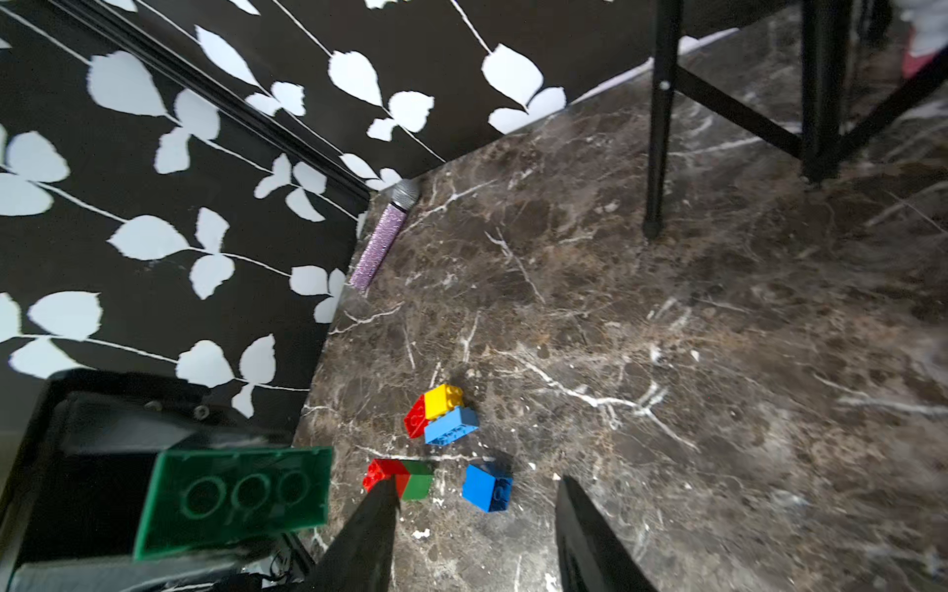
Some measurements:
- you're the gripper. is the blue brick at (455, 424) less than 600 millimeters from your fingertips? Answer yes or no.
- Yes.
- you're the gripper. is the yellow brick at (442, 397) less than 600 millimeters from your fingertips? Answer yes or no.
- Yes.
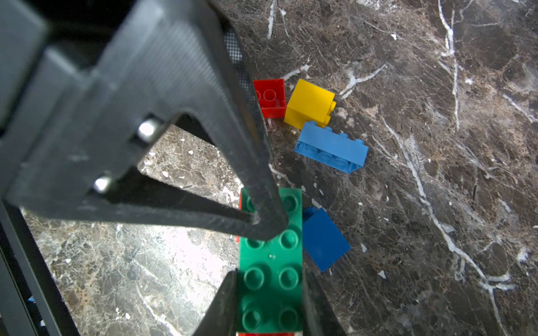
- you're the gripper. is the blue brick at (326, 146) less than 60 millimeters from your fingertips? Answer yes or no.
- No.
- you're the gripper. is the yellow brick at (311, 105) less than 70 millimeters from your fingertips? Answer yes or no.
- No.
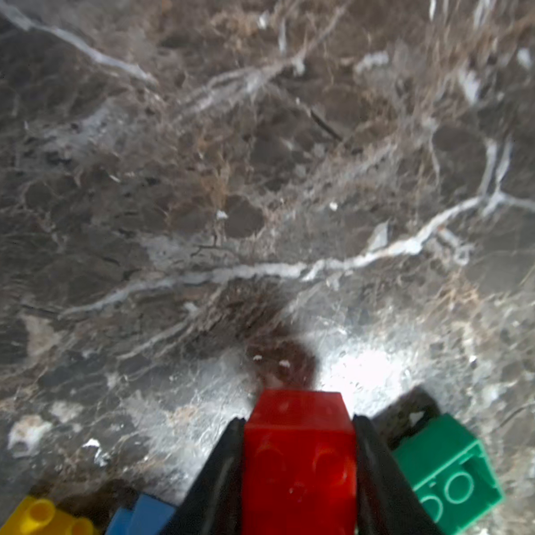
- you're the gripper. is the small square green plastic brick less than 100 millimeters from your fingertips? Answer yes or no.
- Yes.
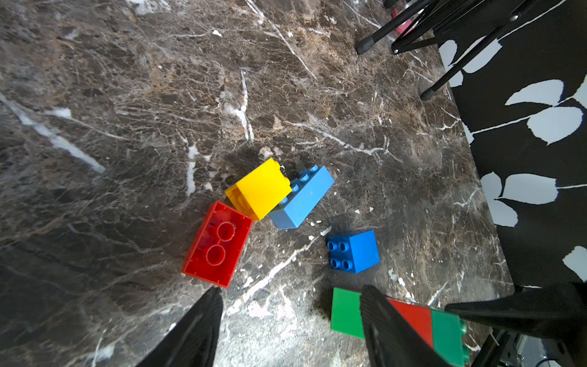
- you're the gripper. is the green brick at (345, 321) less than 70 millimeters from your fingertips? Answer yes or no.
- No.
